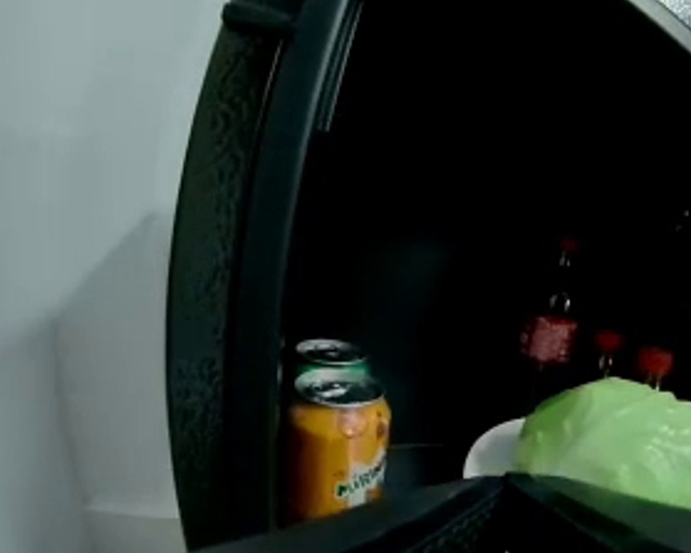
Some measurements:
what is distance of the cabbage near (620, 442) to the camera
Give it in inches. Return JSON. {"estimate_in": 4.5}
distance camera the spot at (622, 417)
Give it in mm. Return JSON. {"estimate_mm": 119}
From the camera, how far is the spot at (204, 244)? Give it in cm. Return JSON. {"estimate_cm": 11.2}
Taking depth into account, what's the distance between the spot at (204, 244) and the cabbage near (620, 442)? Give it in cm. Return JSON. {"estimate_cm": 16.6}
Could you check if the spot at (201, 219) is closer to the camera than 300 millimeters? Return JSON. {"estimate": true}
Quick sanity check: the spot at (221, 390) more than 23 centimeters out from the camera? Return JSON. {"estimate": false}
